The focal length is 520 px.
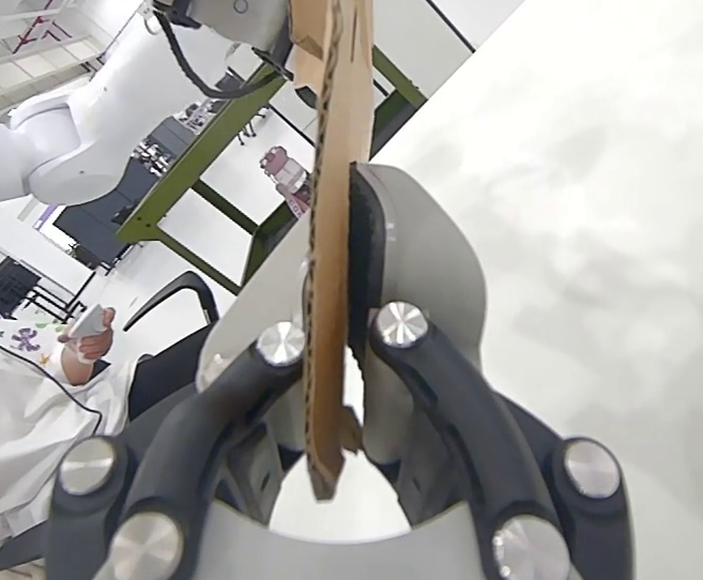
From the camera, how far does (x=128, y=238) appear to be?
110.3 centimetres

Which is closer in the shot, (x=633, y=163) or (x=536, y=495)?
(x=536, y=495)

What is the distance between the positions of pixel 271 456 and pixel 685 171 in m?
0.291

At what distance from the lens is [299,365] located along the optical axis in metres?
0.087

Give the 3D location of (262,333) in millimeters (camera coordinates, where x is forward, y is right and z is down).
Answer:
(96, -16, 7)

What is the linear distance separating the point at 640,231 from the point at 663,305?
53mm

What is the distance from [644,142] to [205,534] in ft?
1.125

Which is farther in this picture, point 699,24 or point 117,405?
point 117,405

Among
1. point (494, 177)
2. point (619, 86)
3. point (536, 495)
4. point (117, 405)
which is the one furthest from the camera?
point (117, 405)

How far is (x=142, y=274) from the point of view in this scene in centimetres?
395.3

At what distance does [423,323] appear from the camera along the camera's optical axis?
0.285 feet

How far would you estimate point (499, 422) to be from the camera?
74mm

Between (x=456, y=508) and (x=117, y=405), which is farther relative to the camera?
(x=117, y=405)

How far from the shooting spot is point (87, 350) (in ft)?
3.146

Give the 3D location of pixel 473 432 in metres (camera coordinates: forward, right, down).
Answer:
(0.073, 0.017, 0.019)

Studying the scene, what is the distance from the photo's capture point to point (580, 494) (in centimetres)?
7.0

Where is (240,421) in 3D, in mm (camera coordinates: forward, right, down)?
(81, -16, 19)

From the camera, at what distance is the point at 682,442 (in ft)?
0.699

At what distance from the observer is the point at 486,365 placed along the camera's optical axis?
32.7 cm

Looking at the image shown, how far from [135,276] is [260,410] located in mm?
4342

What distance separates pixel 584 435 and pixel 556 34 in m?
0.401

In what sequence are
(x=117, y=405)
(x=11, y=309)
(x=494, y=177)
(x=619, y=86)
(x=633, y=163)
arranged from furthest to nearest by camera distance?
(x=11, y=309), (x=117, y=405), (x=494, y=177), (x=619, y=86), (x=633, y=163)

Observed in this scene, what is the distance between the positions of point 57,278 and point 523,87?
509.5 centimetres
